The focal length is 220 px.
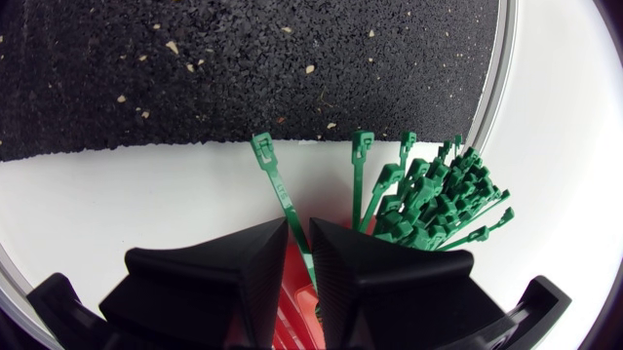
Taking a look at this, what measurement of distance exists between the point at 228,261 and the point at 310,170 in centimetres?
11.0

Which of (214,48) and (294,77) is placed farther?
(294,77)

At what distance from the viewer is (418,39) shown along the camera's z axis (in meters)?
0.127

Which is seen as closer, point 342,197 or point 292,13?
point 292,13

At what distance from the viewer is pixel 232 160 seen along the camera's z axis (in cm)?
11.3

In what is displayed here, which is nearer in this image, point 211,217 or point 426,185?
point 426,185

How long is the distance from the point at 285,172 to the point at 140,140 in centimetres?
8.7

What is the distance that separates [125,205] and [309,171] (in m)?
0.118

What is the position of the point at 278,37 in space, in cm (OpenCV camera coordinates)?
(-1.4, -5.9, 8.2)

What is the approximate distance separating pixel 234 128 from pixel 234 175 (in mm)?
33

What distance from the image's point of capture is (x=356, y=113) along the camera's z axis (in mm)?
134

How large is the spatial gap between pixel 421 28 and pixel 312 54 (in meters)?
0.100

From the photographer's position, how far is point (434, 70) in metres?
0.158

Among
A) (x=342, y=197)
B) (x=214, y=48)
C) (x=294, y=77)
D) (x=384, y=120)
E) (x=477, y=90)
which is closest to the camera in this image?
(x=214, y=48)

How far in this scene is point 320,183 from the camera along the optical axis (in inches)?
6.42

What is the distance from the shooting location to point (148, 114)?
69 mm

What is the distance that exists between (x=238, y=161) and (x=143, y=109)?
58 mm

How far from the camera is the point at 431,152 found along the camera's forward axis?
25.2 cm

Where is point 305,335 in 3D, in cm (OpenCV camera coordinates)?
(-0.3, 11.3, 12.5)

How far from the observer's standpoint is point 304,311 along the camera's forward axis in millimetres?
114

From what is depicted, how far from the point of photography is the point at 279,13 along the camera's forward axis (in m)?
0.075

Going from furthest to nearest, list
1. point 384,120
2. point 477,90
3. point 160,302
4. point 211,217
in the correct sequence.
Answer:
1. point 477,90
2. point 384,120
3. point 211,217
4. point 160,302

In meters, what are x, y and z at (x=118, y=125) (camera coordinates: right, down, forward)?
(-0.078, -0.019, 0.063)
